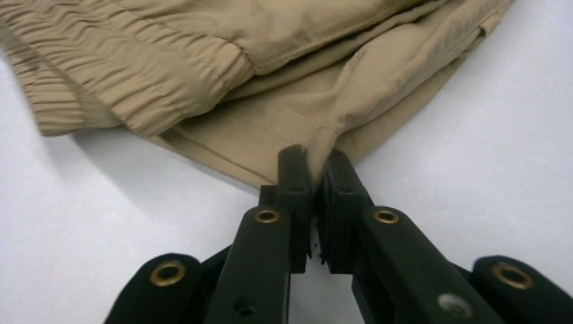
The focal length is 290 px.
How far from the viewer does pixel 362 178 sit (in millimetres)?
117

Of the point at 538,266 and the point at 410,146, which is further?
the point at 410,146

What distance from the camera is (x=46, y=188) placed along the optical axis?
0.402 ft

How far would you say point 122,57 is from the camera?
0.115 meters

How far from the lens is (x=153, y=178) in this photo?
4.85 inches

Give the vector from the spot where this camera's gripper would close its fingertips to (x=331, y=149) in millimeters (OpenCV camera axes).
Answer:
(7, -13, -13)

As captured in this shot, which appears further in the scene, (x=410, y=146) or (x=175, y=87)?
(x=410, y=146)

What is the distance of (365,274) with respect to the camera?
0.228 feet

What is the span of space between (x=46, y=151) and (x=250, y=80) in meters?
0.098

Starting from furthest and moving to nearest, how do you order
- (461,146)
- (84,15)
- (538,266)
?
1. (84,15)
2. (461,146)
3. (538,266)

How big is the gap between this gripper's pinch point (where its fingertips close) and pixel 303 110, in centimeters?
3.3

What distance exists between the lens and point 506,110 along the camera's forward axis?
0.136 metres

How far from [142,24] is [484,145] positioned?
16.4 centimetres

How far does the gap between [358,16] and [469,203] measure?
0.093 metres

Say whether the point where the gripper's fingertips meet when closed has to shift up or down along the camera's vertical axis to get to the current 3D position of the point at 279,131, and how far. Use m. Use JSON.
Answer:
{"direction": "up", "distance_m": 0.021}

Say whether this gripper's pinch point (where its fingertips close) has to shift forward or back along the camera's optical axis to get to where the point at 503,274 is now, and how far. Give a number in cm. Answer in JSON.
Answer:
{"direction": "back", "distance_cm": 5.6}

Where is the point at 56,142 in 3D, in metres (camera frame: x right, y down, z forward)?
(-0.106, -0.009, 0.135)

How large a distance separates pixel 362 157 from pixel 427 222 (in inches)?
1.34

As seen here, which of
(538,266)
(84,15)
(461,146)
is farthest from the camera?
(84,15)

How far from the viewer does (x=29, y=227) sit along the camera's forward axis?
11.4cm

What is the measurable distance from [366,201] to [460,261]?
54 millimetres

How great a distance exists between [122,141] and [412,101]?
13.2cm

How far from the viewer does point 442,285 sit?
4.9 centimetres

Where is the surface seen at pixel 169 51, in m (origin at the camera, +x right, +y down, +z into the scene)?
(-0.044, -0.042, 0.112)

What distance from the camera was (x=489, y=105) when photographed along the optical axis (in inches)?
5.42

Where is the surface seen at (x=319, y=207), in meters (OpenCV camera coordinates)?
(0.011, 0.014, 0.090)
